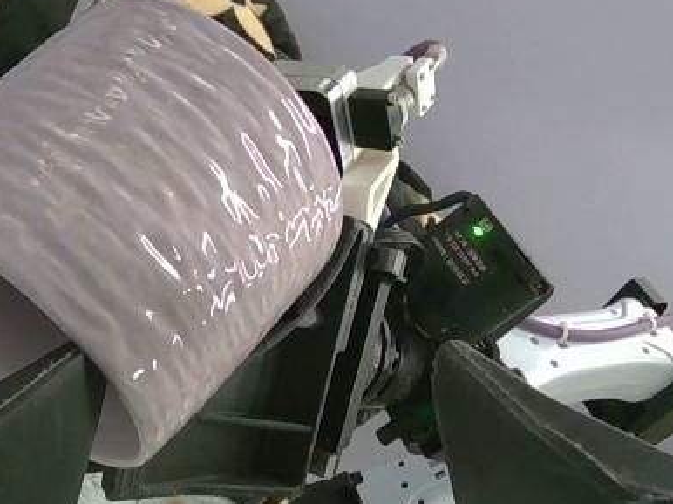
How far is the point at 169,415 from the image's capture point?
0.147 m

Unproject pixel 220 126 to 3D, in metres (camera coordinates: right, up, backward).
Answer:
(-0.026, 0.028, -0.152)

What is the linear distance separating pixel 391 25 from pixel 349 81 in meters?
0.625

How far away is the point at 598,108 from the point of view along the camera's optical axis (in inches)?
32.67

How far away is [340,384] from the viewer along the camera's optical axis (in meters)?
0.253

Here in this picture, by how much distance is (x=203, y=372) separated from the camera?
152mm

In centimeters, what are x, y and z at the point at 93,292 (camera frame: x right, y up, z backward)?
(-4.7, -0.8, -12.8)

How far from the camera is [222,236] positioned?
5.86 inches

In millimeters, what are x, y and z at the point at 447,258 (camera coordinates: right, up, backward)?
(49, -3, -311)

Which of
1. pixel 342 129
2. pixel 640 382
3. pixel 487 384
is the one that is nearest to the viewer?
pixel 487 384

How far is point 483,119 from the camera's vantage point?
846 mm

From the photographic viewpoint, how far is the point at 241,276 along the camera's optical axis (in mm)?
155

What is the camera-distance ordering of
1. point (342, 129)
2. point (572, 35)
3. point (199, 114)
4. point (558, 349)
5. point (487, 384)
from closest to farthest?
point (487, 384) < point (199, 114) < point (342, 129) < point (558, 349) < point (572, 35)

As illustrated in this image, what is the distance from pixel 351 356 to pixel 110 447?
0.364 ft

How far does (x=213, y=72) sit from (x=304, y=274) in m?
0.058

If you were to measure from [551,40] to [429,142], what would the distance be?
18.1 centimetres

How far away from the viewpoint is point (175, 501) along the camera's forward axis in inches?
23.45

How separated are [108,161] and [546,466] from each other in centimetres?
10.0

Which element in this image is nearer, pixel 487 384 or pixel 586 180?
pixel 487 384

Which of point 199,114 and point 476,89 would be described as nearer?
point 199,114

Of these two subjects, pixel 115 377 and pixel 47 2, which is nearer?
pixel 115 377

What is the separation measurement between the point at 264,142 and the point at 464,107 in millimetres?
725

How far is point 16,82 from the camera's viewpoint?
151mm
